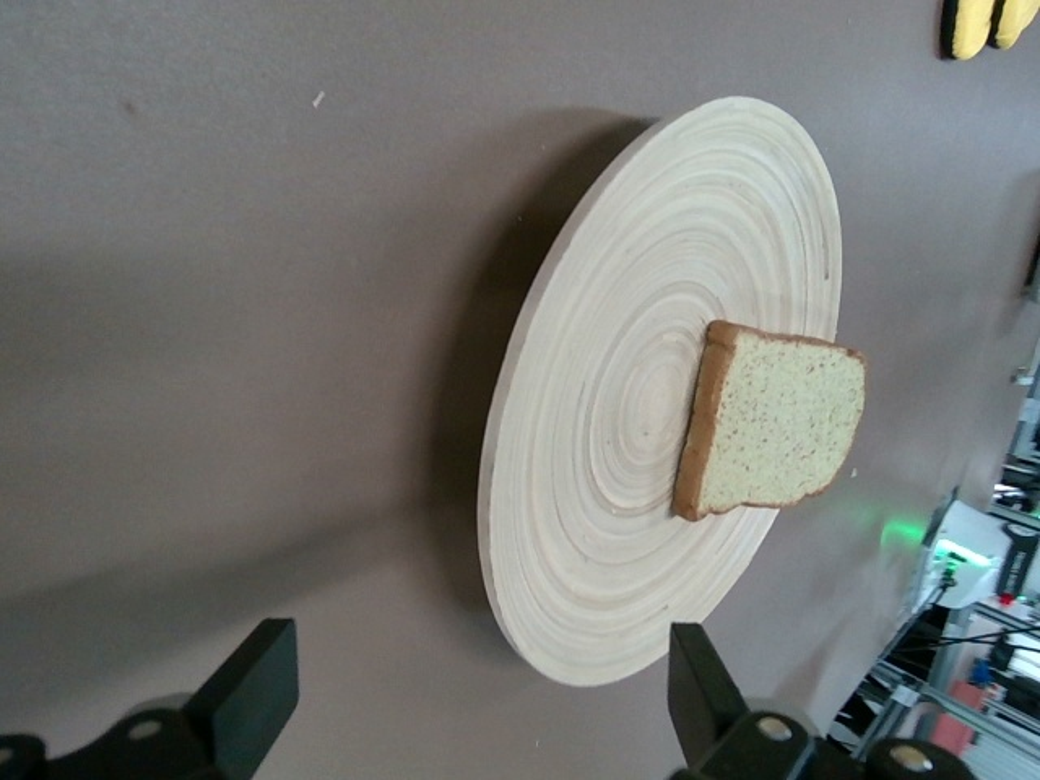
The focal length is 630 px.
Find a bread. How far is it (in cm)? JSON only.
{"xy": [777, 398], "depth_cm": 37.3}
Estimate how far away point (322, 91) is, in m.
0.186
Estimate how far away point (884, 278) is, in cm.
58.2
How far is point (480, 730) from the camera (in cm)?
33.1
